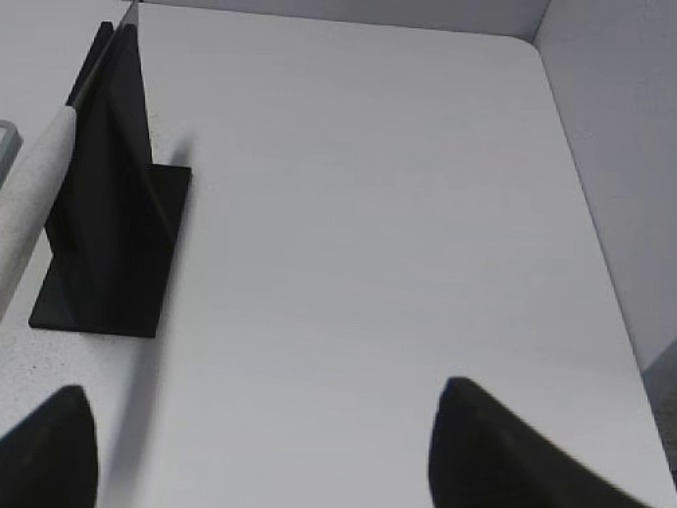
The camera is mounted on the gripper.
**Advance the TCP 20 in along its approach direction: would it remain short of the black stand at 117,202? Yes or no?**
no

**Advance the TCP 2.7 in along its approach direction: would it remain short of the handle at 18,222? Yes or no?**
yes

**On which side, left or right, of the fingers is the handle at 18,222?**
left

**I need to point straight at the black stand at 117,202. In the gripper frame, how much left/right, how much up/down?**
87 mm to the left, 41 mm down

